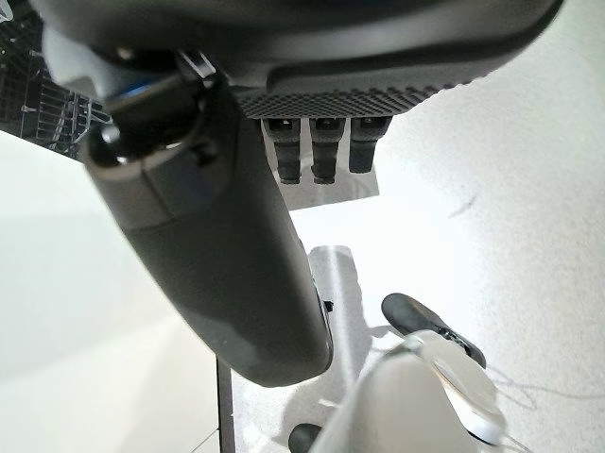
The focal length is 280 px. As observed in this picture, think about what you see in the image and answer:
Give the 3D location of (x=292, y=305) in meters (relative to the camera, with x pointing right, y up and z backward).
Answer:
(-0.002, -0.018, -0.073)

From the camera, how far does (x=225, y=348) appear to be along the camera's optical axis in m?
0.08

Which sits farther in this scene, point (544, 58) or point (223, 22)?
point (544, 58)

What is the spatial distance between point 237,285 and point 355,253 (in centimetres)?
60.9

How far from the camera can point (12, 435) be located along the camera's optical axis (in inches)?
10.37

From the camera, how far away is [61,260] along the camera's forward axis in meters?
0.35

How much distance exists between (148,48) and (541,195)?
0.75 metres

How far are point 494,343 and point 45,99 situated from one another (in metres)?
1.04

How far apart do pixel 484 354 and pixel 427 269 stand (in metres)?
0.19

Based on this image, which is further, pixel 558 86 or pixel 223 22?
pixel 558 86

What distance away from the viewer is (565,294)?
21.54 inches

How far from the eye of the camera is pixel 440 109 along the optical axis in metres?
0.66

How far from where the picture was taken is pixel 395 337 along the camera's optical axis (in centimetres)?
60.5

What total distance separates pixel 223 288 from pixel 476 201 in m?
0.68

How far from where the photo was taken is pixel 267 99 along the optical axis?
7.3 cm

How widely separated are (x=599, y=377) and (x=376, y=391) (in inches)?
25.14

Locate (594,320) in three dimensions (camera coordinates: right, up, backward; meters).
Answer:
(0.550, -0.159, -0.530)

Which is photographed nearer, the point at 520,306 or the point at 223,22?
the point at 223,22

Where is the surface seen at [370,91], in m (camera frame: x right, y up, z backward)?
(0.016, 0.035, -0.068)

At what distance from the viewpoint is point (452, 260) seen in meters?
0.60

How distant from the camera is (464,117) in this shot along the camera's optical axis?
644 millimetres
